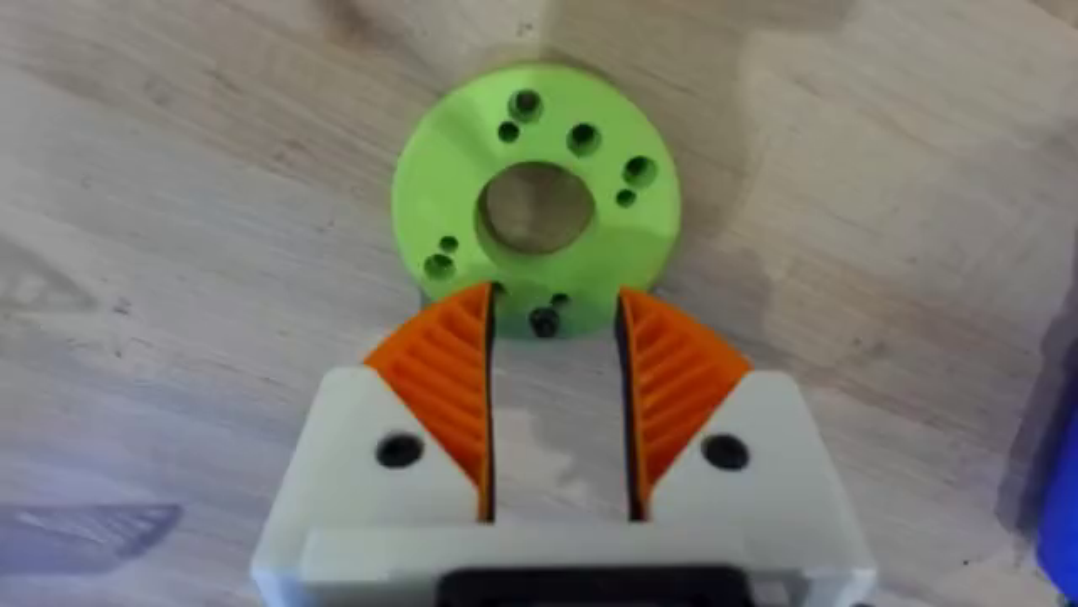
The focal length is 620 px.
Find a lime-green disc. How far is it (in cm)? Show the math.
Position in the image: (536, 112)
Endpoints: (413, 135), (663, 264)
Apparent span = √((663 − 413)² + (264 − 135)²) = 281 px
True span ≈ 8.5 cm
Distance = focal length × true span ÷ apparent span = 620 × 8.5 ÷ 281 = 18.8 cm
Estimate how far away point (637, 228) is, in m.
0.19
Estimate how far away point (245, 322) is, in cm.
22.0
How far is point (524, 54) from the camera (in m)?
0.18
